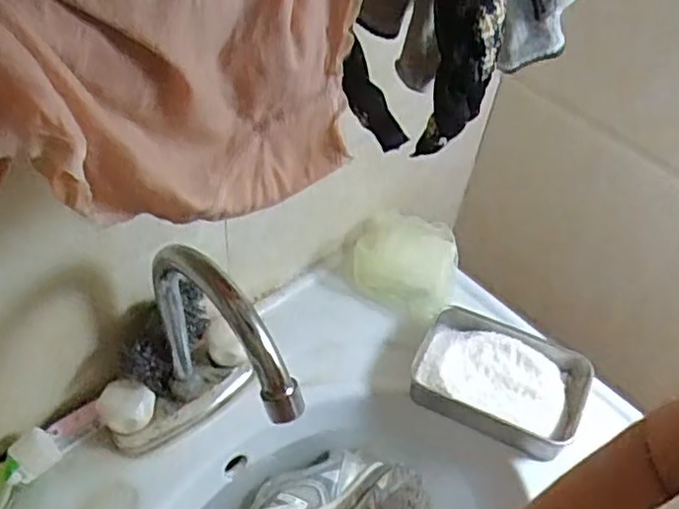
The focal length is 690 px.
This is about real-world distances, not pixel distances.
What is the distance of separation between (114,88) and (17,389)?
33.0 centimetres

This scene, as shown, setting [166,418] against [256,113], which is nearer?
[256,113]

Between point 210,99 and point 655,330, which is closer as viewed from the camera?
point 210,99

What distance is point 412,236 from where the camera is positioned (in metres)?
0.687

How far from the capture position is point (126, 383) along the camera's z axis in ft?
1.794

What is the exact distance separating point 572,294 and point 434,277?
7.48 inches

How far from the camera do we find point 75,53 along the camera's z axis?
253 mm

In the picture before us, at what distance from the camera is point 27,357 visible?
50.7 cm

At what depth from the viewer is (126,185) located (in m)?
0.301

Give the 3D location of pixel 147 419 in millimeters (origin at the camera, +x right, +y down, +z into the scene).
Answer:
(-154, 132, 550)

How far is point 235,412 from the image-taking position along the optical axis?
23.52 inches

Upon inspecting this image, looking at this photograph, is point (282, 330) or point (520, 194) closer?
point (282, 330)

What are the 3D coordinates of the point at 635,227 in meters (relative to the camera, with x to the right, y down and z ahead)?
(0.299, -0.027, 0.695)

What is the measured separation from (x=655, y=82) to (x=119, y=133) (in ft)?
1.732

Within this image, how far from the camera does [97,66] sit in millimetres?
262

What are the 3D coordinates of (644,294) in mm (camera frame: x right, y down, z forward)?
(306, 40, 689)

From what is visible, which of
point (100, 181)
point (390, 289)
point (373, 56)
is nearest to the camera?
point (100, 181)

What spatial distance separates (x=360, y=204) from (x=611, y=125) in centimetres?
26.2

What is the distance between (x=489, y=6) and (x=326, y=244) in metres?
0.431

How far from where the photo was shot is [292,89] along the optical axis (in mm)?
321

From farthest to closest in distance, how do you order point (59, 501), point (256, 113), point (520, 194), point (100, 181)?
point (520, 194), point (59, 501), point (256, 113), point (100, 181)

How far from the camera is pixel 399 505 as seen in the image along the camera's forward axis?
0.567 meters
